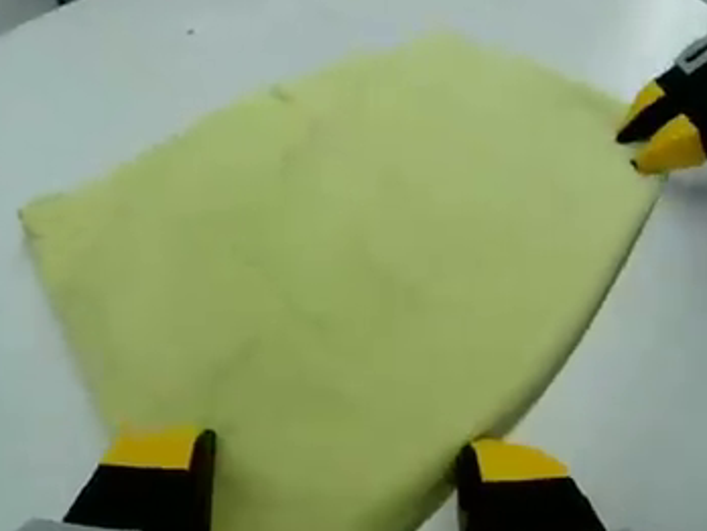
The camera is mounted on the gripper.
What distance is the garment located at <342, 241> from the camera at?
Maybe 17.6 centimetres.
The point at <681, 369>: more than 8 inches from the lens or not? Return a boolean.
false
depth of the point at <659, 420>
About 12.7 centimetres from the camera.
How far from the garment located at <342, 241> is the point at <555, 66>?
Approximately 29.1 centimetres.
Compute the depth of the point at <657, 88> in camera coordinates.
Somewhere near 21.9 centimetres.
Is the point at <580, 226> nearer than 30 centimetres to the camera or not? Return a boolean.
true
